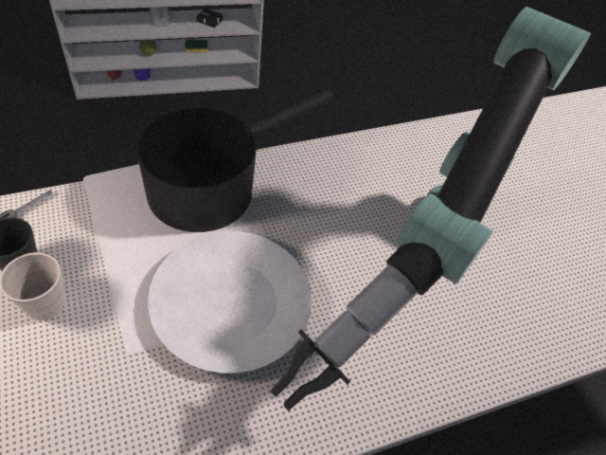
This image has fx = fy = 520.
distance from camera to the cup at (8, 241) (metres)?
0.78 metres

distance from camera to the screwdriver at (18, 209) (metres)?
0.86 metres

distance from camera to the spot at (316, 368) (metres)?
0.76 metres

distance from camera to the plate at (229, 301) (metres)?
0.81 metres

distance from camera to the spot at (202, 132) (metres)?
0.96 metres

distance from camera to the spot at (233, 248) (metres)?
0.86 metres

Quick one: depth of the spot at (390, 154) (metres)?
1.07 metres

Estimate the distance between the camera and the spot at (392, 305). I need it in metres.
0.63 metres

